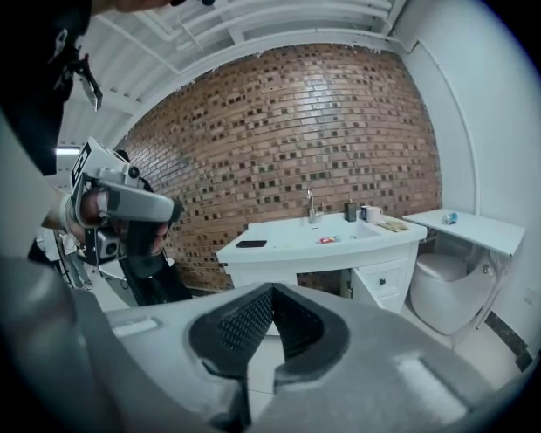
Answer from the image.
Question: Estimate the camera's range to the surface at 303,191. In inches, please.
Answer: It's about 37.5in away.

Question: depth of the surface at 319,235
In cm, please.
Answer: Looks like 83.0cm.

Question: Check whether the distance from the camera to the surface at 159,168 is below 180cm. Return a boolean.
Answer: True

